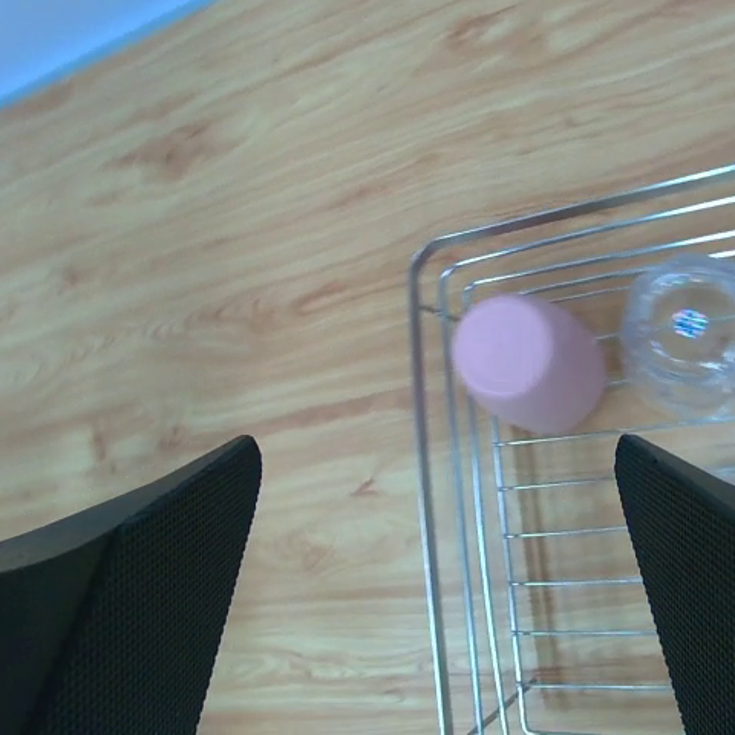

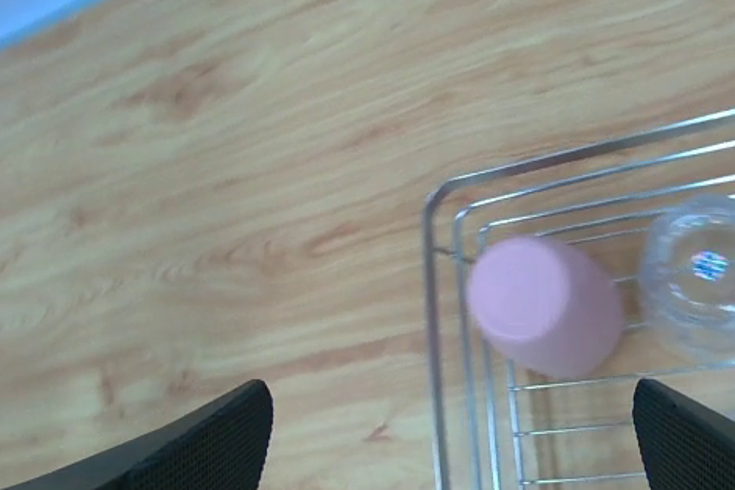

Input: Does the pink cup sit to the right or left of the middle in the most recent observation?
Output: Right.
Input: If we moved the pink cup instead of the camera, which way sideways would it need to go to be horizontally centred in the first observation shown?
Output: Left.
